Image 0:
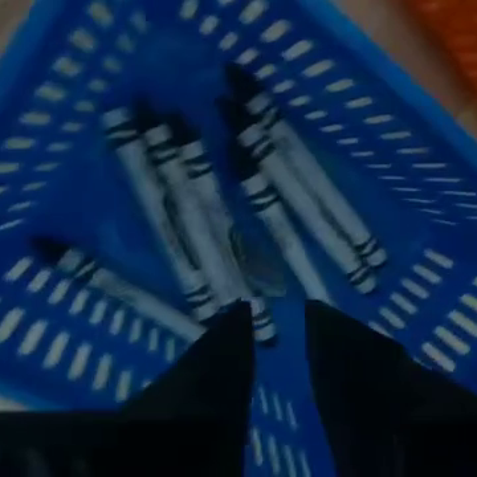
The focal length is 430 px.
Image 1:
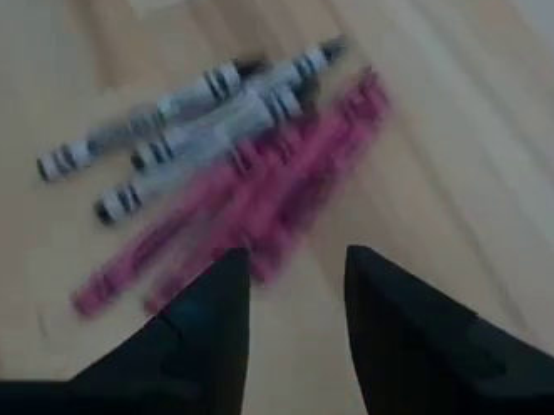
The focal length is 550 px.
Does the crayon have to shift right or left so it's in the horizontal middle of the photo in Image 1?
right
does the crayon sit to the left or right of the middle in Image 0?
left
